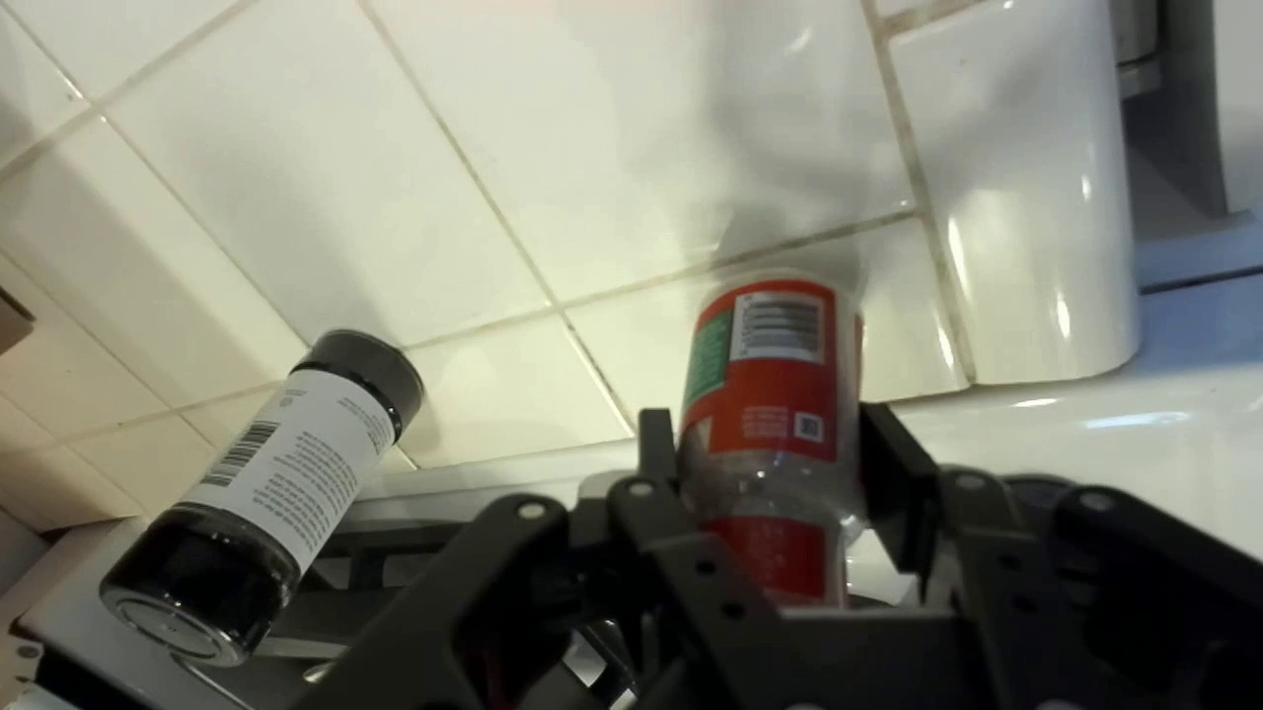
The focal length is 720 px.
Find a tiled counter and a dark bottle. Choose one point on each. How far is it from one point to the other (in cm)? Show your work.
Tiled counter: pixel (474, 287), depth ≈ 23.8 cm
Dark bottle: pixel (261, 483), depth ≈ 21.8 cm
Gap across the image ≈ 8.5 cm
Depth gap = 23.8 - 21.8 = 2.0 cm
Distance = √(gap across the image² + depth gap²) = √(8.5² + 2.0²) = 8.7 cm
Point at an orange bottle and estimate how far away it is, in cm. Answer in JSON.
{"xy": [765, 394], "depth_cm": 14.6}
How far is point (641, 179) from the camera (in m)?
0.196
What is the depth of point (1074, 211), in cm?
17.4
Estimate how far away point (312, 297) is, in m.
0.262
